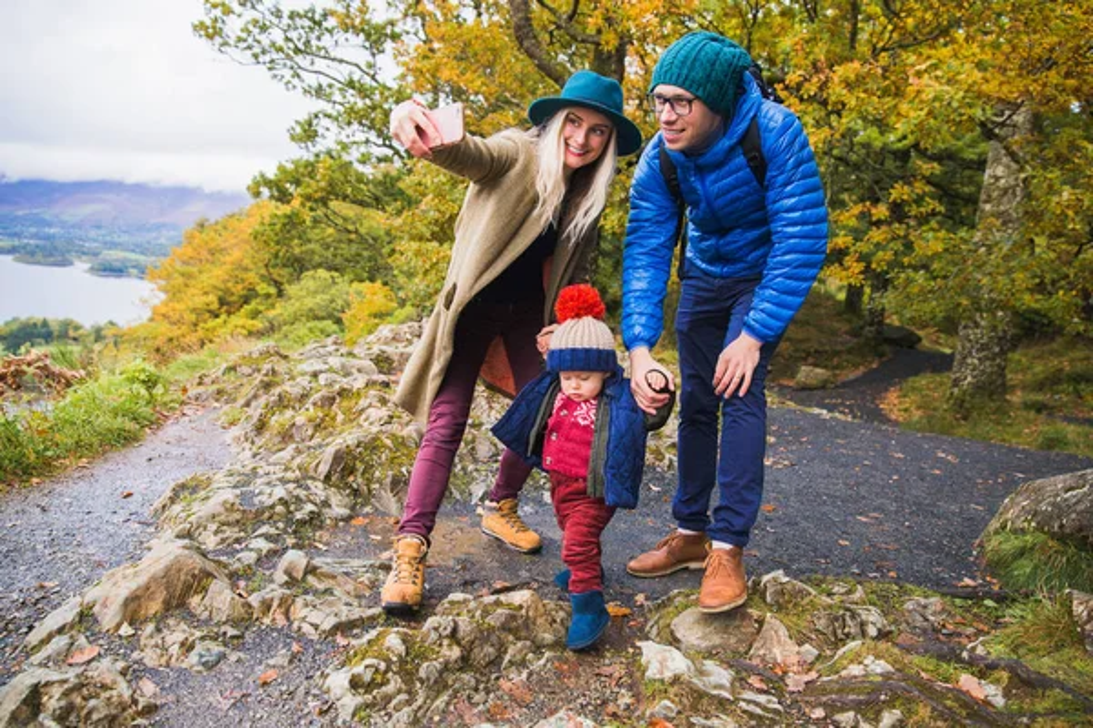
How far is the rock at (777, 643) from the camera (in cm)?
240.3
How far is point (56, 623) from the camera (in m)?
2.379
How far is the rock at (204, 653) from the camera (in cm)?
228.7
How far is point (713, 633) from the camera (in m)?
2.496
